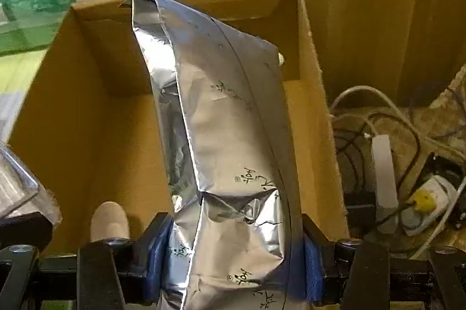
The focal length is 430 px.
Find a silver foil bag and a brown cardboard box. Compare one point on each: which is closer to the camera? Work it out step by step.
Silver foil bag: at (234, 281), depth ≈ 9.7 cm
Brown cardboard box: at (87, 135), depth ≈ 38.0 cm
Compare the depths: 9.7 < 38.0
Closer: silver foil bag
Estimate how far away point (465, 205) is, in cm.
61.4
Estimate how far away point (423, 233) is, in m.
0.60
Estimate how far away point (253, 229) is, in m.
0.10
